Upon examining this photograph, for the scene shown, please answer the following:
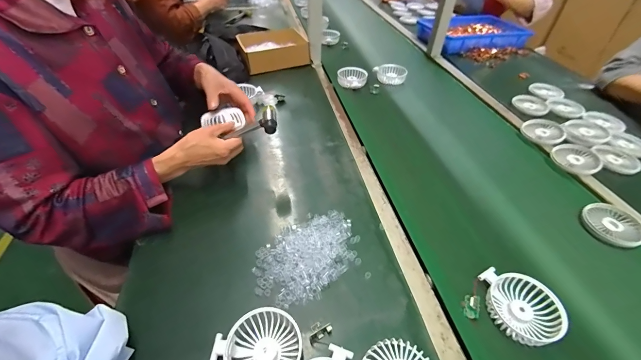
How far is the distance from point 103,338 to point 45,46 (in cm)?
42.4

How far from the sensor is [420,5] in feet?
5.264

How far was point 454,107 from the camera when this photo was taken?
35.25 inches

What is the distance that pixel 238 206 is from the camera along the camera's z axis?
54.8 centimetres

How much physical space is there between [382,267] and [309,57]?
2.458 feet

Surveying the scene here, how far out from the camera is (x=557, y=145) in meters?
0.675

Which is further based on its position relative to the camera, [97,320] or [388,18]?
[388,18]

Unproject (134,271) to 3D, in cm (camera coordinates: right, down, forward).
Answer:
(-28.7, 14.1, 45.1)

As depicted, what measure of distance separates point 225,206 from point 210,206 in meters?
0.029

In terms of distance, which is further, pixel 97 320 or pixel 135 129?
pixel 135 129

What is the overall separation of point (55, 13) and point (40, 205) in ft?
0.951

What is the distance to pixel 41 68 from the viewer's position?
0.428 m

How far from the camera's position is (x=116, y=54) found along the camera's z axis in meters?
0.542

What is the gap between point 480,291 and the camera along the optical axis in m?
0.430

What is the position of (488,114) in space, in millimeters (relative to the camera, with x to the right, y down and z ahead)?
(470, -184, 820)

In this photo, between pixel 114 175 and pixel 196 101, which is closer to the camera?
pixel 114 175

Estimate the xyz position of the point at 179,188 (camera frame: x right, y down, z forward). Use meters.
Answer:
(-0.275, 0.017, 0.573)

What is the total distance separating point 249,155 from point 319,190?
173 millimetres

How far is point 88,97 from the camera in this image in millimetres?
486

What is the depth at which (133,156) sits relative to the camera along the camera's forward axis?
1.818 feet

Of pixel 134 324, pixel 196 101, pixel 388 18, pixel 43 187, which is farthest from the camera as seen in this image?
pixel 388 18

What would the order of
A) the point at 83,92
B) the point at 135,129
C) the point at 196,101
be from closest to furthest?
the point at 83,92 < the point at 135,129 < the point at 196,101

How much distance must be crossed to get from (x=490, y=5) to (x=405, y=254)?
152.3cm
